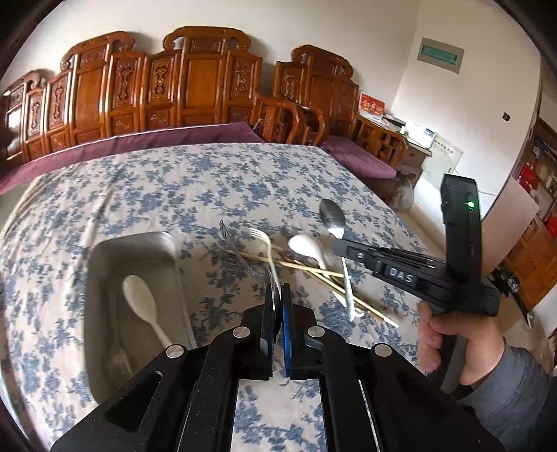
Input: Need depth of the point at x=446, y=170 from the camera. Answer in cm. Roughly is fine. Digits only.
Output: 130
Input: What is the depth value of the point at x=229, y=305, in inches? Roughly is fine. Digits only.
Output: 10
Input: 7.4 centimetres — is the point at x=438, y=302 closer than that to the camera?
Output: no
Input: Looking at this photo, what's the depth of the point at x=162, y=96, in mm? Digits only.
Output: 877
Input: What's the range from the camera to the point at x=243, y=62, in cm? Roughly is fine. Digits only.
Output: 95
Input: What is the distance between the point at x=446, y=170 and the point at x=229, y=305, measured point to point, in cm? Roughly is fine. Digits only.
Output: 189
